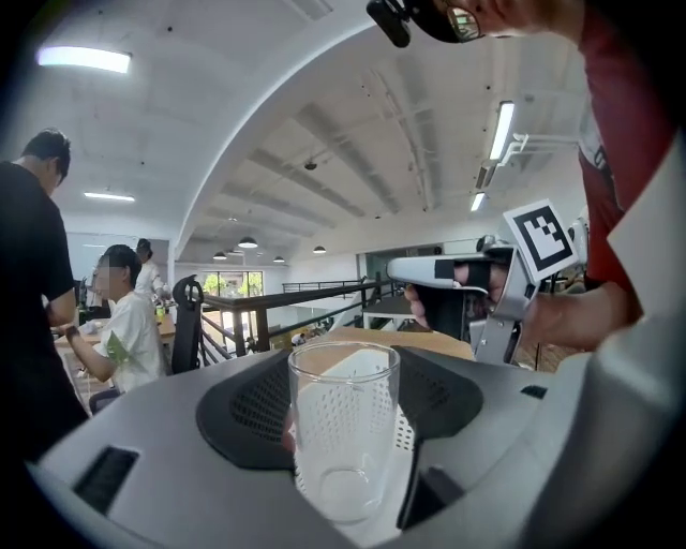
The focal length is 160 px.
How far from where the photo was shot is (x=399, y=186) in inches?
176.45

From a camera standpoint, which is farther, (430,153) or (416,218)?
(416,218)

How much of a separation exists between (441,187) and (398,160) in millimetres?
1986

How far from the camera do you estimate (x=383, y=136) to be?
256.2 centimetres

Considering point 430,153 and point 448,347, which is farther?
point 430,153

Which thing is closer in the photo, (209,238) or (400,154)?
(400,154)

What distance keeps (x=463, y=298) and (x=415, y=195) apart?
6075 millimetres

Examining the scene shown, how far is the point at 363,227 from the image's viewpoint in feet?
23.459

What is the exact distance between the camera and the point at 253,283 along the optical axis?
697.9 cm

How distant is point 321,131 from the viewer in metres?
2.320

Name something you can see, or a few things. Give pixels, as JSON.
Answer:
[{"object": "cup", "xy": [343, 429]}]

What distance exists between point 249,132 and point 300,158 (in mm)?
2827

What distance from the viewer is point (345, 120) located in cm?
217.4

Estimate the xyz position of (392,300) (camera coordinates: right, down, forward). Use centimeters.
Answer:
(72.8, 45.2, 222.4)

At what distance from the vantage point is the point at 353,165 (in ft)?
10.978

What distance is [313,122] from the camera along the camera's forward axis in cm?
212.9

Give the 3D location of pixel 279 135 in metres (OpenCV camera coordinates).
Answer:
(-1.200, -2.565, 2.452)

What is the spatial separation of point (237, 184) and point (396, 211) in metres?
5.758
